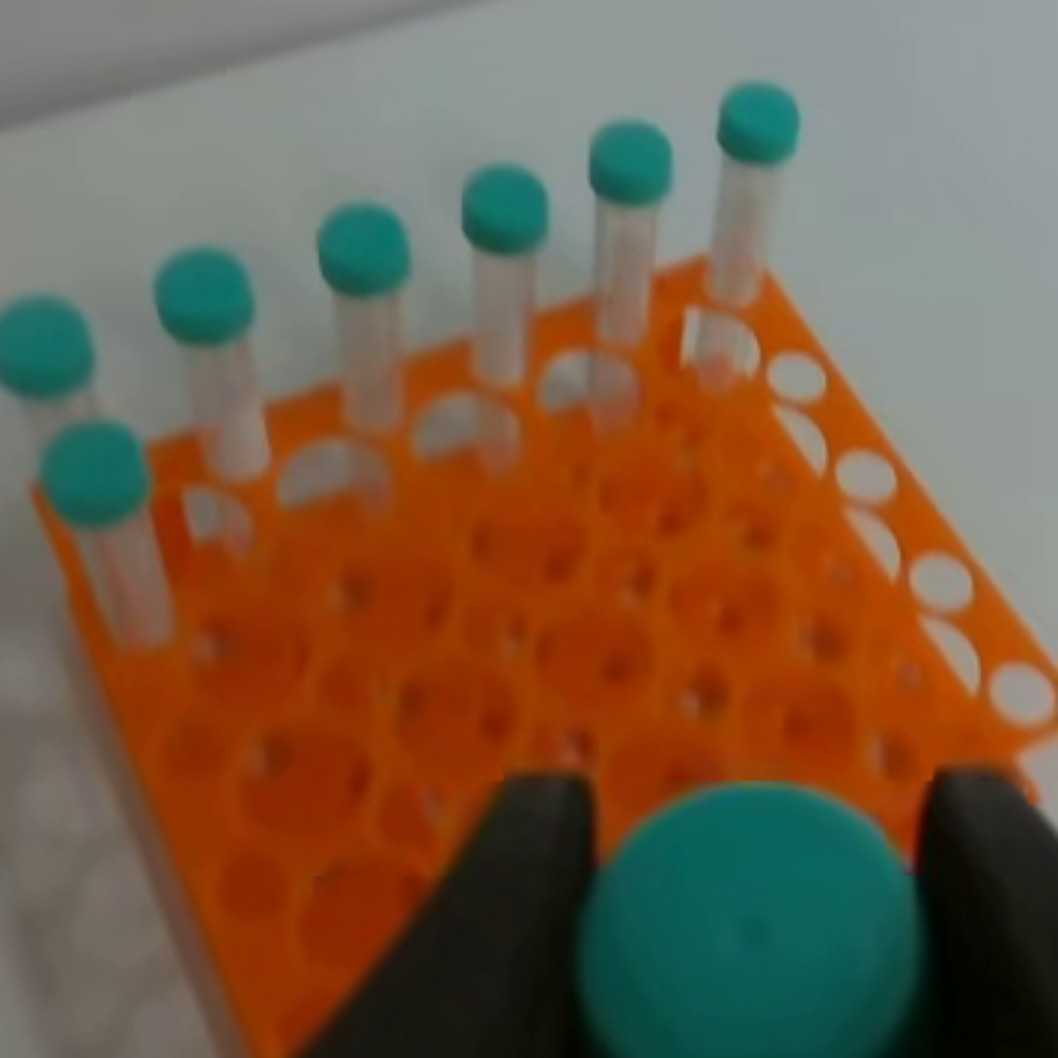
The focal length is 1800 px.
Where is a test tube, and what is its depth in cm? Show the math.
Pixel: (749, 958)
Edge pixels: (573, 973), (925, 973)
Apparent span = 925 - 573 = 352 px
Actual span ~ 2.0 cm
Distance from the camera = focal length * actual span / apparent span = 1800 * 2.0 / 352 = 10.2 cm
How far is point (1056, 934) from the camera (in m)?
0.092
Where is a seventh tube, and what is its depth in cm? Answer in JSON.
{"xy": [99, 523], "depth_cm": 35.9}
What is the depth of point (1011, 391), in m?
0.556
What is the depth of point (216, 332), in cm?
38.8
